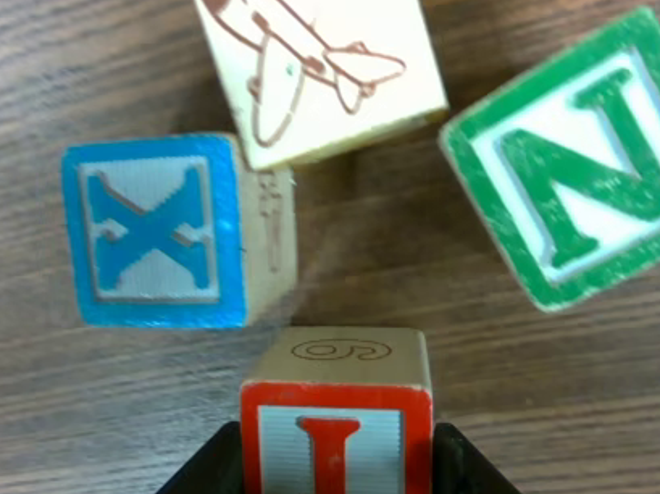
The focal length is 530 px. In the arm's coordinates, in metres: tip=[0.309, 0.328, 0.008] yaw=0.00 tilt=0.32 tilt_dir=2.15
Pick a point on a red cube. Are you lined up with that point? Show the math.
Red cube: at (334, 451)
Going straight down, the gripper lands at: (339, 447)
Error right in the picture ~ 0.002 m
Error up in the picture ~ 0.007 m
Picture right, in the arm's axes = (cos(yaw), sin(yaw)) = (cos(0.00), sin(0.00)) = (1.000, 0.000)
Picture up, in the arm's axes = (-sin(yaw), cos(yaw)) = (0.000, 1.000)
Move = error right * picture right + error up * picture up = 0.002 * (1.000, 0.000) + 0.007 * (0.000, 1.000) = (0.002, 0.007) m
Goal = tip + move = (0.309, 0.328) + (0.002, 0.007) = (0.311, 0.335) m
Length of the move = sqrt(0.002**2 + 0.007**2) = 0.007 m
Lined up (within 0.02 m)? 0.007 < 0.02, so yes
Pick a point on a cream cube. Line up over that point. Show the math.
Cream cube: at (312, 55)
Going straight down, the gripper lands at: (339, 447)
Error right in the picture ~ -0.001 m
Error up in the picture ~ 0.065 m
Picture right, in the arm's axes = (cos(yaw), sin(yaw)) = (cos(0.00), sin(0.00)) = (1.000, 0.000)
Picture up, in the arm's axes = (-sin(yaw), cos(yaw)) = (0.000, 1.000)
Move = error right * picture right + error up * picture up = -0.001 * (1.000, 0.000) + 0.065 * (0.000, 1.000) = (-0.001, 0.065) m
Goal = tip + move = (0.309, 0.328) + (-0.001, 0.065) = (0.308, 0.393) m
Length of the move = sqrt((-0.001)**2 + 0.065**2) = 0.065 m
Lined up already (within 0.02 m)? 0.065 >= 0.02, so no
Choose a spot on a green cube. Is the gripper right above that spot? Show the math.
Green cube: at (596, 160)
Going straight down, the gripper lands at: (339, 447)
Error right in the picture ~ 0.036 m
Error up in the picture ~ 0.051 m
Picture right, in the arm's axes = (cos(yaw), sin(yaw)) = (cos(0.00), sin(0.00)) = (1.000, 0.000)
Picture up, in the arm's axes = (-sin(yaw), cos(yaw)) = (0.000, 1.000)
Move = error right * picture right + error up * picture up = 0.036 * (1.000, 0.000) + 0.051 * (0.000, 1.000) = (0.036, 0.051) m
Goal = tip + move = (0.309, 0.328) + (0.036, 0.051) = (0.345, 0.379) m
Length of the move = sqrt(0.036**2 + 0.051**2) = 0.062 m
Lined up (within 0.02 m)? 0.062 >= 0.02, so no
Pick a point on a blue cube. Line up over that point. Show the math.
Blue cube: at (157, 234)
Going straight down, the gripper lands at: (339, 447)
Error right in the picture ~ -0.026 m
Error up in the picture ~ 0.040 m
Picture right, in the arm's axes = (cos(yaw), sin(yaw)) = (cos(0.00), sin(0.00)) = (1.000, 0.000)
Picture up, in the arm's axes = (-sin(yaw), cos(yaw)) = (0.000, 1.000)
Move = error right * picture right + error up * picture up = -0.026 * (1.000, 0.000) + 0.040 * (0.000, 1.000) = (-0.026, 0.040) m
Goal = tip + move = (0.309, 0.328) + (-0.026, 0.040) = (0.283, 0.368) m
Length of the move = sqrt((-0.026)**2 + 0.040**2) = 0.048 m
Lined up already (within 0.02 m)? 0.048 >= 0.02, so no
